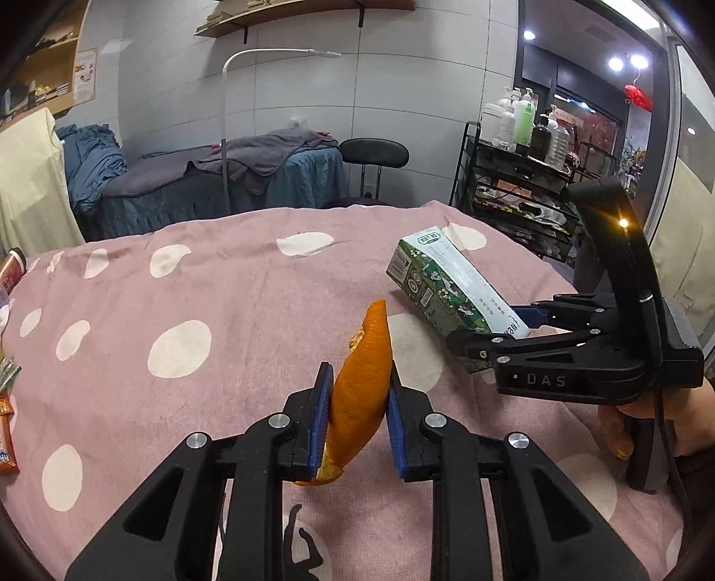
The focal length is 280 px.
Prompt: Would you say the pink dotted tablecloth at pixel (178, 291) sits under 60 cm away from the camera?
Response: Yes

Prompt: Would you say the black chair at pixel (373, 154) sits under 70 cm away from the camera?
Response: No

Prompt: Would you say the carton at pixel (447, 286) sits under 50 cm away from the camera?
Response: Yes

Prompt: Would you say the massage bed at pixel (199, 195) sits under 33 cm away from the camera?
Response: No

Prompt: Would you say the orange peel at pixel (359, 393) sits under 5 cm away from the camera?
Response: No

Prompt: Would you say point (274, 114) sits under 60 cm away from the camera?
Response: No

